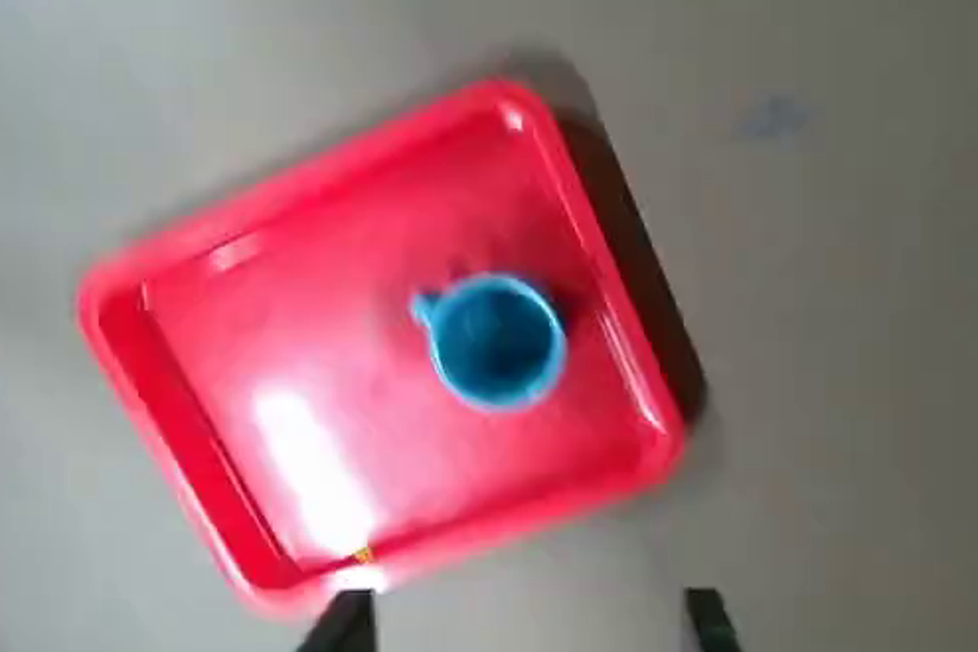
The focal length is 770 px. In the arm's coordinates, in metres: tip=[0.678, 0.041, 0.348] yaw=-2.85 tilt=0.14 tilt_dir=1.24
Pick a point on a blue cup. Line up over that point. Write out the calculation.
Blue cup: pixel (496, 332)
Spot straight below the gripper: (607, 313)
Gap right in the picture ≈ -0.071 m
Gap up in the picture ≈ -0.016 m
Picture right, in the arm's axes = (cos(yaw), sin(yaw)) = (cos(-2.85), sin(-2.85)) = (-0.958, -0.287)
Picture up, in the arm's axes = (-sin(yaw), cos(yaw)) = (0.287, -0.958)
Move = gap right * picture right + gap up * picture up = -0.071 * (-0.958, -0.287) + (-0.016) * (0.287, -0.958) = (0.063, 0.036) m
Goal = tip + move = (0.678, 0.041) + (0.063, 0.036) = (0.741, 0.077) m
Length of the move = sqrt(0.063^2 + 0.036^2) = 0.073 m
Lined up before moving (within 0.02 m)? 0.073 >= 0.02, so no
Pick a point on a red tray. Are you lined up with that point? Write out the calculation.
Red tray: pixel (259, 342)
Spot straight below the gripper: (607, 313)
Gap right in the picture ≈ -0.233 m
Gap up in the picture ≈ -0.026 m
Picture right, in the arm's axes = (cos(yaw), sin(yaw)) = (cos(-2.85), sin(-2.85)) = (-0.958, -0.287)
Picture up, in the arm's axes = (-sin(yaw), cos(yaw)) = (0.287, -0.958)
Move = gap right * picture right + gap up * picture up = -0.233 * (-0.958, -0.287) + (-0.026) * (0.287, -0.958) = (0.216, 0.092) m
Goal = tip + move = (0.678, 0.041) + (0.216, 0.092) = (0.894, 0.133) m
Length of the move = sqrt(0.216^2 + 0.092^2) = 0.235 m
Lined up (within 0.02 m)? 0.235 >= 0.02, so no
